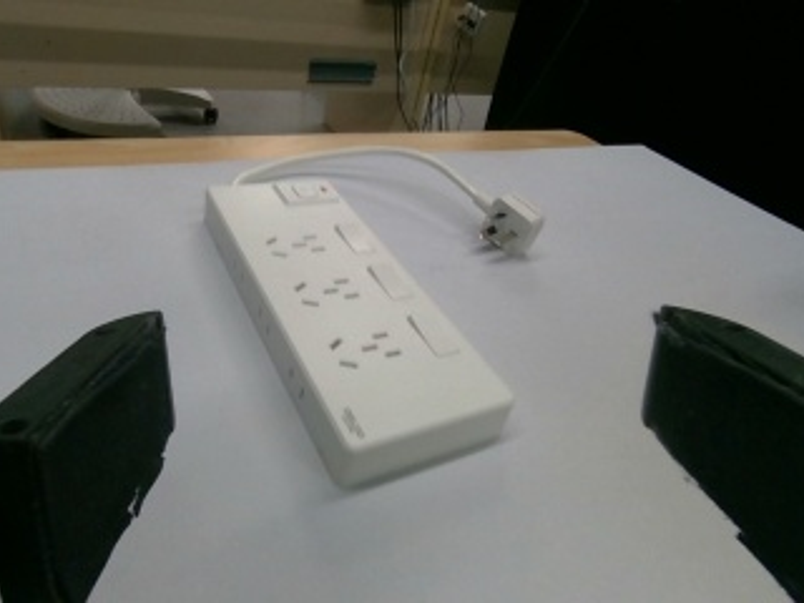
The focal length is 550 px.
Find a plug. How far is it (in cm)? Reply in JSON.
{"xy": [513, 219], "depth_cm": 37.6}
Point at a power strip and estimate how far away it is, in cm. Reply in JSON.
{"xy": [398, 395], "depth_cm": 23.1}
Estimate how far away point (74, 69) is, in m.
1.265
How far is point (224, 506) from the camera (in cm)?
20.4
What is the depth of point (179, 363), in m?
0.258
